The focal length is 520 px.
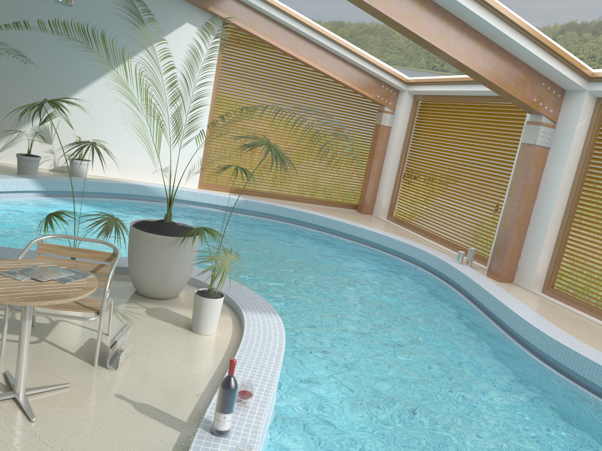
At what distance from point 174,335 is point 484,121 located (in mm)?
8093

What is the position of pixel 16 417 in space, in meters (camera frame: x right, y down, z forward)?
(-1.54, 1.04, 2.82)

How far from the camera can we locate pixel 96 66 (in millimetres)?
10426

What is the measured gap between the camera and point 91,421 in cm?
291

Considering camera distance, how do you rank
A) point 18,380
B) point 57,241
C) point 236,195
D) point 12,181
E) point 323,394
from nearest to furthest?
point 18,380, point 323,394, point 57,241, point 12,181, point 236,195

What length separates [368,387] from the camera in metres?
4.49

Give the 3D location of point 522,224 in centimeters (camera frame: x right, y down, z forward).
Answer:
(347, -2, 815)

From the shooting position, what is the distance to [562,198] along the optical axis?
7786 mm

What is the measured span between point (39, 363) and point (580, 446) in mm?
4115

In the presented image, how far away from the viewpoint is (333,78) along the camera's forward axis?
11883mm

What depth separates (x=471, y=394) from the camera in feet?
15.5

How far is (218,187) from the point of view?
39.3 feet

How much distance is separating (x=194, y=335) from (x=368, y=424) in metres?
1.53

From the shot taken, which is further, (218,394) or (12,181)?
(12,181)

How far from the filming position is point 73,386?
10.5 feet

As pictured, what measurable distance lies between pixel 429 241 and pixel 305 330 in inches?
227

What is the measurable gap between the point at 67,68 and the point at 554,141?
895 cm

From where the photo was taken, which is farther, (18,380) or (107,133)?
(107,133)

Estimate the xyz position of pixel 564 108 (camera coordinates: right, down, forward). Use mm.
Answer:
(3941, -1757, 7809)

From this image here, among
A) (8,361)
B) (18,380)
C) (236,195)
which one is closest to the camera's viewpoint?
(18,380)

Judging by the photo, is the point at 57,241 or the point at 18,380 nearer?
the point at 18,380

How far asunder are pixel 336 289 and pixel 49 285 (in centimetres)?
471

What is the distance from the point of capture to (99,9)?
10.2 m
